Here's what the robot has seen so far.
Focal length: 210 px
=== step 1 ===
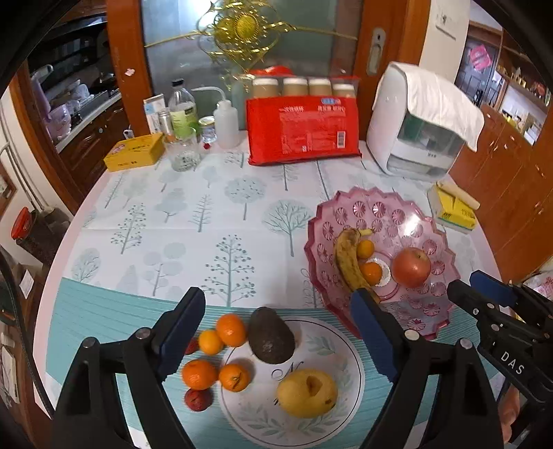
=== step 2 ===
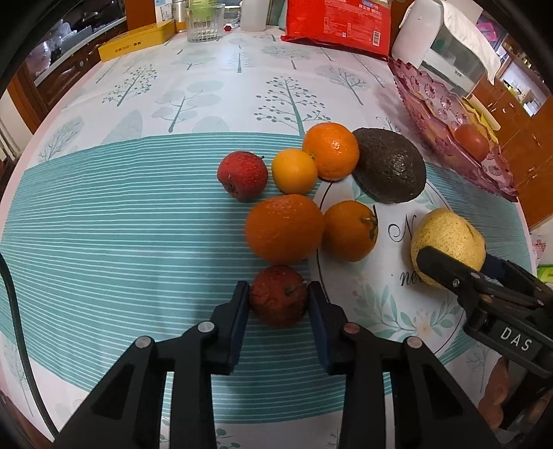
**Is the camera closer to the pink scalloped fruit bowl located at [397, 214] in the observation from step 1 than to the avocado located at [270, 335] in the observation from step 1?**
no

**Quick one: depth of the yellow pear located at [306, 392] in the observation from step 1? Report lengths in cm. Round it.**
18

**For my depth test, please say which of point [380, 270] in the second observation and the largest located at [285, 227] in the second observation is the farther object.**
point [380, 270] in the second observation

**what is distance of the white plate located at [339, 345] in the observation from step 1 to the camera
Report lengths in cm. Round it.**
26

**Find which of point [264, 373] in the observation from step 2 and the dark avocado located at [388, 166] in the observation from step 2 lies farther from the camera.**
dark avocado located at [388, 166] in the observation from step 2

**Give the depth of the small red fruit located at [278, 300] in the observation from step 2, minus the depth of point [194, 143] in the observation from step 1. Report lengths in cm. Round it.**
-34

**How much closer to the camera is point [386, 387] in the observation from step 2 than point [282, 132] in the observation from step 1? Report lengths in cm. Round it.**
31

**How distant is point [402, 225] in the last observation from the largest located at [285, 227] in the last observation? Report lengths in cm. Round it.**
12

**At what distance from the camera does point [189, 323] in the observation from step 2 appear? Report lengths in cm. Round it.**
12

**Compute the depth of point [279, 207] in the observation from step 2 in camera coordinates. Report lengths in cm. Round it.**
11

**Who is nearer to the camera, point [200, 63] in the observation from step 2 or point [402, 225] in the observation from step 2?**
point [402, 225] in the observation from step 2

